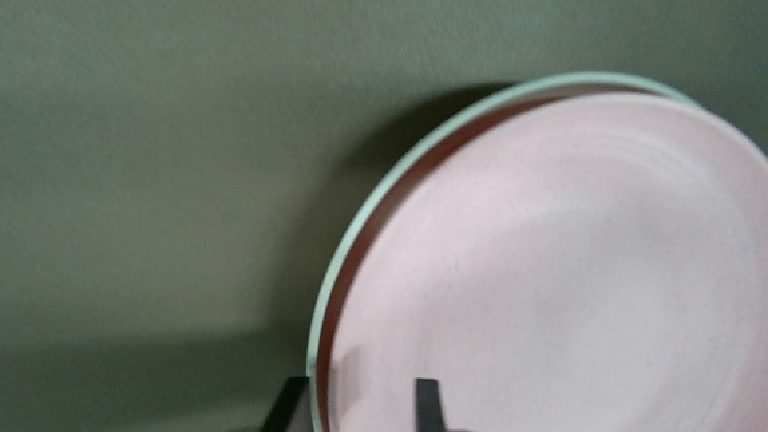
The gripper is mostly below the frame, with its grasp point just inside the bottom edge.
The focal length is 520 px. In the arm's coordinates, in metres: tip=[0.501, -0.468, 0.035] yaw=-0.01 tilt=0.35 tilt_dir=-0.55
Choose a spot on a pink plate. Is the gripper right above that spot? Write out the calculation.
Pink plate: pixel (577, 309)
Where the gripper would land: (355, 415)
Offset right in the image ≈ 0.092 m
Offset up in the image ≈ 0.020 m
Image right, in the arm's axes = (cos(yaw), sin(yaw)) = (cos(-0.01), sin(-0.01)) = (1.000, -0.010)
Image up, in the arm's axes = (-sin(yaw), cos(yaw)) = (0.010, 1.000)
Move = offset right × image right + offset up × image up = 0.092 × (1.000, -0.010) + 0.020 × (0.010, 1.000) = (0.092, 0.019) m
Target = tip + move = (0.501, -0.468) + (0.092, 0.019) = (0.593, -0.449) m
Distance to move = √(0.092² + 0.019²) = 0.094 m
Lined up (within 0.02 m)? 0.094 ≥ 0.02, so no
